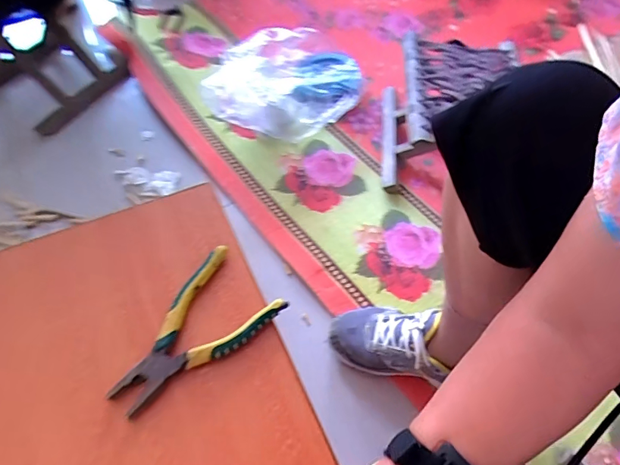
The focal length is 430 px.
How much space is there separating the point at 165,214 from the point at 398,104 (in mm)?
600

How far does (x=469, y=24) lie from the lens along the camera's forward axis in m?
1.099

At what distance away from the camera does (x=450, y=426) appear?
0.294 m

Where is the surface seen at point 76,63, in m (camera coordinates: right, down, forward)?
(-0.487, -0.353, 0.906)

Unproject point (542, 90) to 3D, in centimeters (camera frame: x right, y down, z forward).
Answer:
(17.7, -10.8, 33.0)

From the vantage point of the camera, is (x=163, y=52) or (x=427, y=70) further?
(x=163, y=52)

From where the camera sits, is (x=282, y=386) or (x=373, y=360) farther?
(x=373, y=360)

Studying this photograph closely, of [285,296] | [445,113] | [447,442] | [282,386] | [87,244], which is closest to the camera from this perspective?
[447,442]

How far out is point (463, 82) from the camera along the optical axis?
30.89 inches

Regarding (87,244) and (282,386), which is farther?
(87,244)

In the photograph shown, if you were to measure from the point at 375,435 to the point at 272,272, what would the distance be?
0.293 metres

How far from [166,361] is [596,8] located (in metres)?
1.311

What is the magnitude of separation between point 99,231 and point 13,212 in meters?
0.390

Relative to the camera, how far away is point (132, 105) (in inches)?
34.09

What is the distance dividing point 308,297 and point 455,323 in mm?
255

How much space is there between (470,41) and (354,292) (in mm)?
789

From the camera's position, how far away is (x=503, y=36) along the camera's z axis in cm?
118.1

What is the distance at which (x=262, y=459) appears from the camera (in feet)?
1.303

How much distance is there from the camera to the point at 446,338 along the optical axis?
56.3cm

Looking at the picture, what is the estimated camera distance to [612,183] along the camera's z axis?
241 millimetres

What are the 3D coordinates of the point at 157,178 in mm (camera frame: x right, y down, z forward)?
(-286, -101, 818)

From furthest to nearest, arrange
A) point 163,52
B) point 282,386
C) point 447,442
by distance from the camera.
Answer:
point 163,52 → point 282,386 → point 447,442

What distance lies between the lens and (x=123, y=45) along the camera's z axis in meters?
0.904
